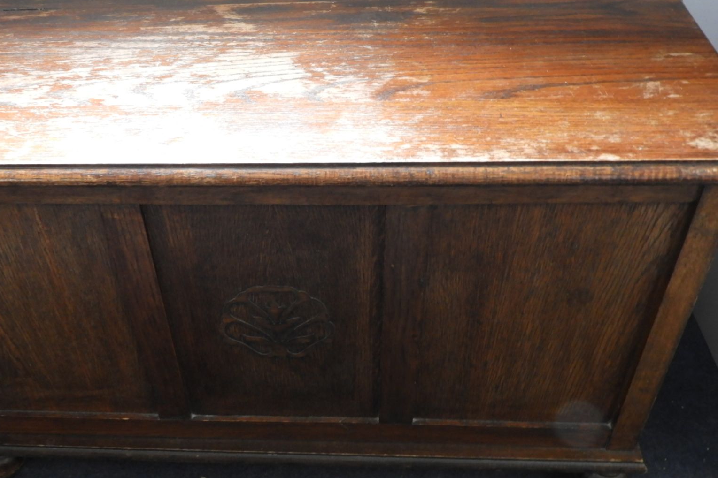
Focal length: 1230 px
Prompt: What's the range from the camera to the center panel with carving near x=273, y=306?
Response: 137.4 centimeters

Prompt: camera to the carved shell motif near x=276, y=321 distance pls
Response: 139.0 centimeters

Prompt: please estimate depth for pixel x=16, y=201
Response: 128.0 centimeters

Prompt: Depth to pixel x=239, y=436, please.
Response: 154.2 centimeters

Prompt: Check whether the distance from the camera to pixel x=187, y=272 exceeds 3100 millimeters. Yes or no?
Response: No

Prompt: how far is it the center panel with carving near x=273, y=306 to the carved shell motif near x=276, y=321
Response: 2.5 centimeters

